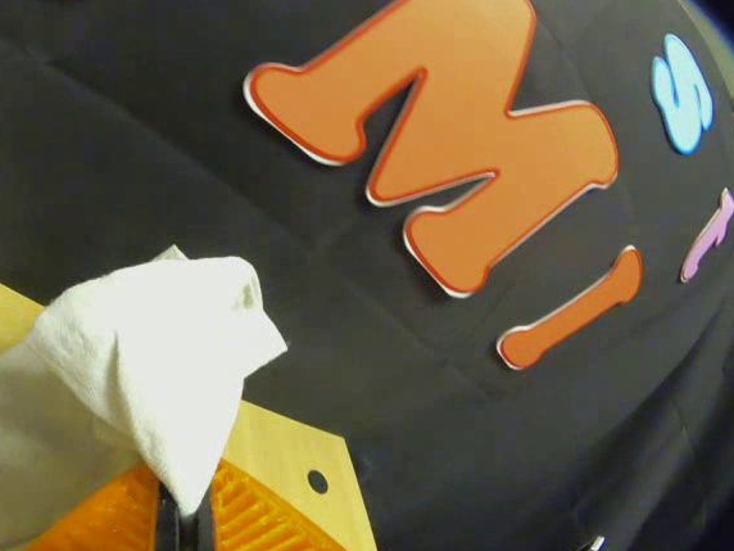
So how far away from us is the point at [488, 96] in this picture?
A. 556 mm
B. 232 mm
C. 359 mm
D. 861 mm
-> C
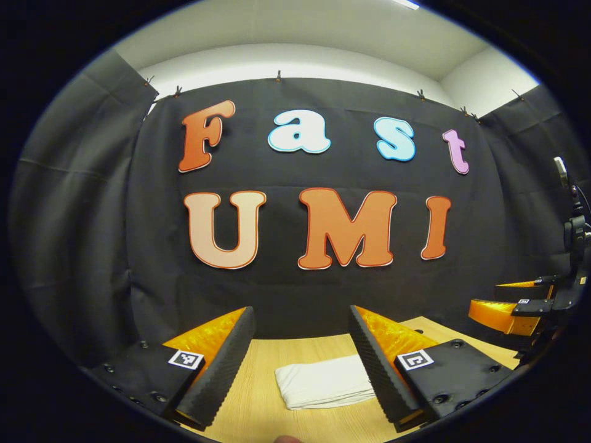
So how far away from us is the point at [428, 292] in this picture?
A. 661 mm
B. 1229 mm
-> A
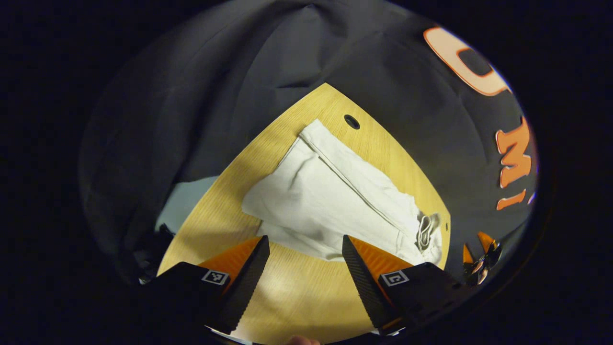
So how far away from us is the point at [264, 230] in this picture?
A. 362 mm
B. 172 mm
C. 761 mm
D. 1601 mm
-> B
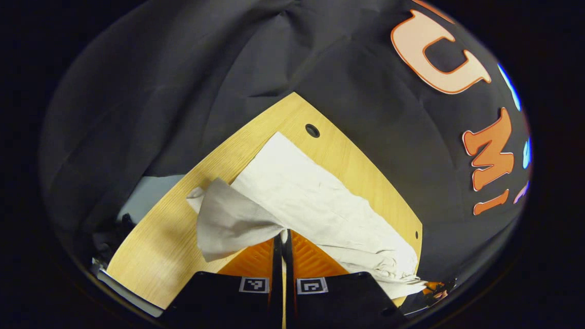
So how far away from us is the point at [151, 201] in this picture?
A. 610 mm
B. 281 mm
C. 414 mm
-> A
